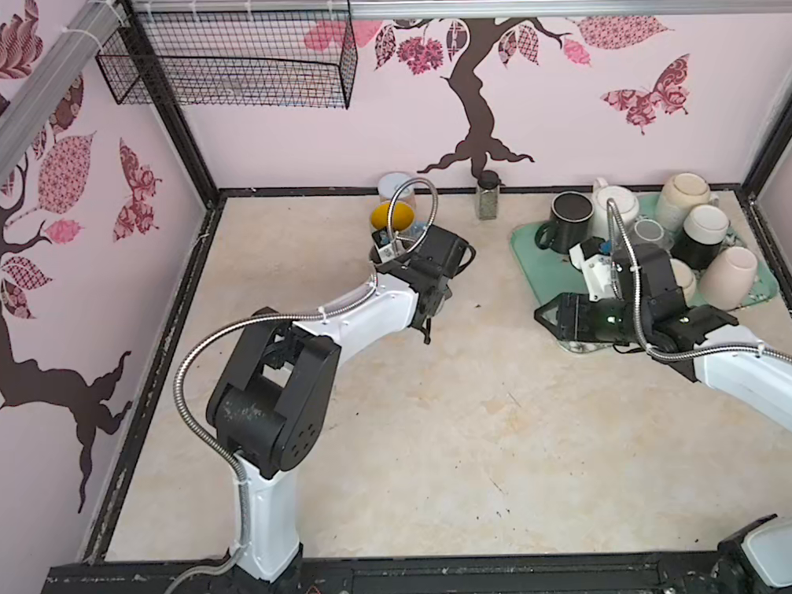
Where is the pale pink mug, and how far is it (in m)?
(732, 278), 0.988 m
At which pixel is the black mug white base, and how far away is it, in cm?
(705, 229), 103.4 cm
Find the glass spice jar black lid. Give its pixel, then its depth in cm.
(488, 182), 112.9 cm
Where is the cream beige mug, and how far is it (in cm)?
(685, 190), 110.6 cm
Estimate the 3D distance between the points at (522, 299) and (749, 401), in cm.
52.0
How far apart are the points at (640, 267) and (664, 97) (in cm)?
59.4
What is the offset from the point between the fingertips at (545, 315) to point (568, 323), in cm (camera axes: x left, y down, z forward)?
-1.8, 0.1, -8.7
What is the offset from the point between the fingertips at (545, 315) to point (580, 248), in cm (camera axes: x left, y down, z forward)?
-4.1, -10.2, -5.2
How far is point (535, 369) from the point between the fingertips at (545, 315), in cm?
14.7
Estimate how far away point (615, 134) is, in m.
1.19
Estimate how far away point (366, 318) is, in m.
0.60
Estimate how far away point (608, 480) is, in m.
0.86
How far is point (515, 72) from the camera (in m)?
1.07
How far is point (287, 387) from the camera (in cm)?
50.8
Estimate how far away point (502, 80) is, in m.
1.09
